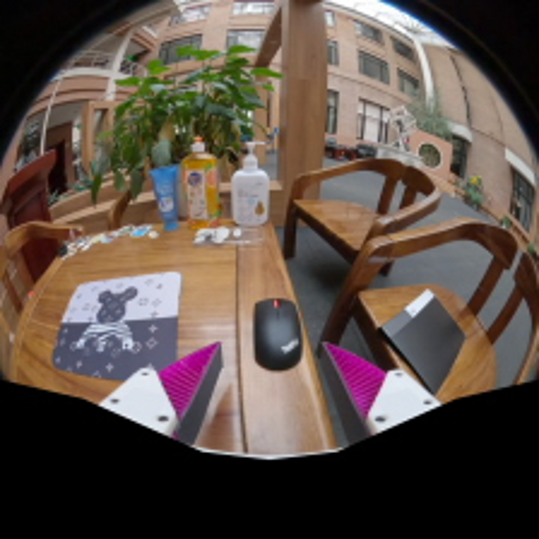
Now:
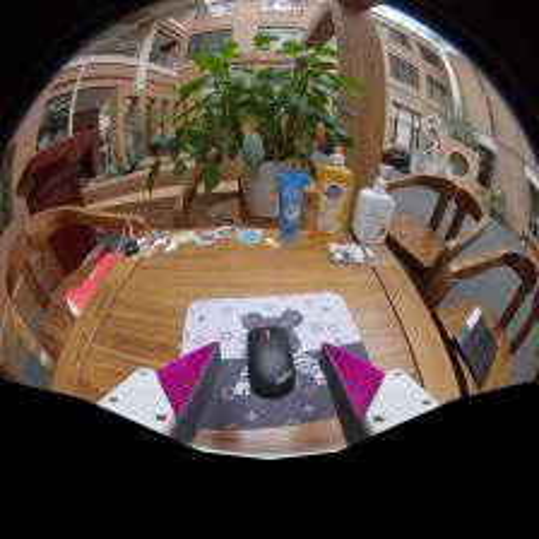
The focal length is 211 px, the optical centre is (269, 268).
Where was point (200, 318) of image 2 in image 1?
[79, 296]
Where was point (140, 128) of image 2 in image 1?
[108, 140]
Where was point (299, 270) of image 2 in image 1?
[159, 255]
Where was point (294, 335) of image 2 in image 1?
[124, 307]
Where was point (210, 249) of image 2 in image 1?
[109, 245]
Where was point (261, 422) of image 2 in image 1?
[81, 370]
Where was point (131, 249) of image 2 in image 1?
[62, 251]
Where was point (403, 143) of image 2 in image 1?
[370, 138]
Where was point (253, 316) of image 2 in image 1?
[106, 293]
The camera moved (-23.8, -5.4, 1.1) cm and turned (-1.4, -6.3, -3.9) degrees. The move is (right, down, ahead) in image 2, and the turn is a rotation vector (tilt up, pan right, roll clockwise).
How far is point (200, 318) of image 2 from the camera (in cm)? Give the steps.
In image 1: (79, 296)
Lens distortion: too large to triangulate
Estimated depth: about 30.4 cm
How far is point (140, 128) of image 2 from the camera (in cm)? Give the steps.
In image 1: (108, 140)
Lens distortion: too large to triangulate
Estimated depth: about 356.2 cm
